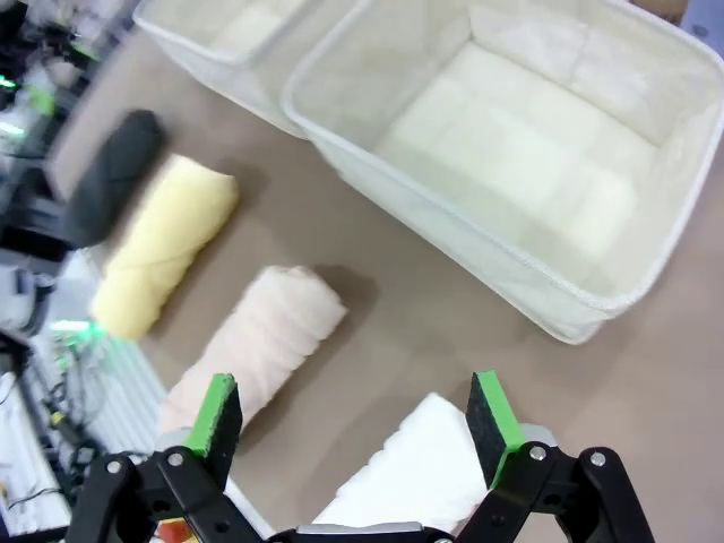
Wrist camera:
(1) Which is farther from the spot the photo was taken from, the pink towel at pixel (261, 345) or the white towel at pixel (419, 481)? Format: JSON
Solution: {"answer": "pink towel"}
(2) Compute the depth of the spot at (562, 499) in camera coordinates. Measure in inches. Format: JSON
Solution: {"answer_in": 3.6}
(3) What's the length of the vector from the pink towel at pixel (261, 345) to the white towel at pixel (419, 481)? Measure in inches. Format: JSON
Solution: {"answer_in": 6.3}
(4) Compared to the spot at (428, 82), how much farther from the lens is the spot at (54, 479)? Measure in inches. Format: JSON
Solution: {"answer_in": 11.8}
